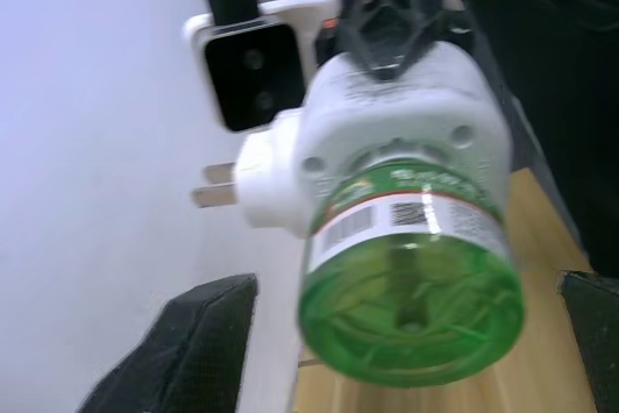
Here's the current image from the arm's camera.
viewer distance to the green bottle ... 0.080 m
the green bottle width ... 0.040 m
